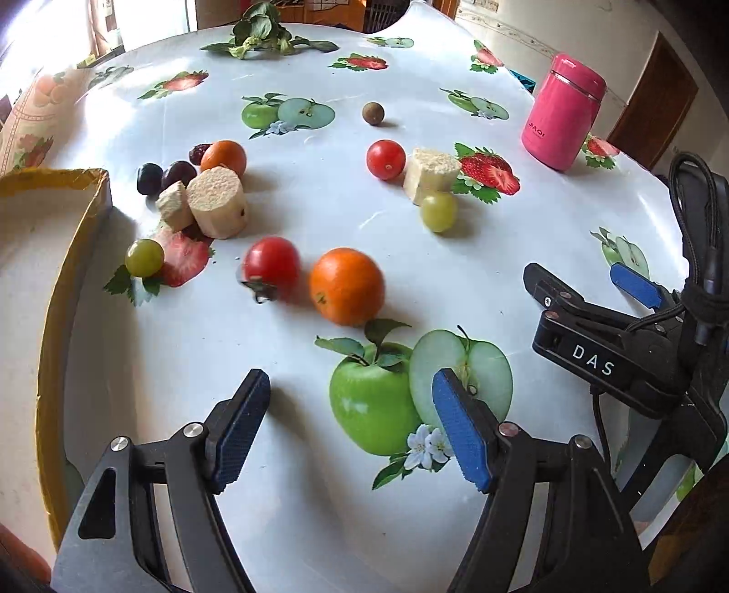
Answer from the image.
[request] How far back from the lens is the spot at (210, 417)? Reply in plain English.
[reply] 8.0 cm or so.
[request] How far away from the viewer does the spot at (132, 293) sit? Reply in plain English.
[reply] 13.9 cm from the camera.
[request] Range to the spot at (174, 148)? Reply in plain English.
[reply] It's roughly 19.5 cm from the lens.
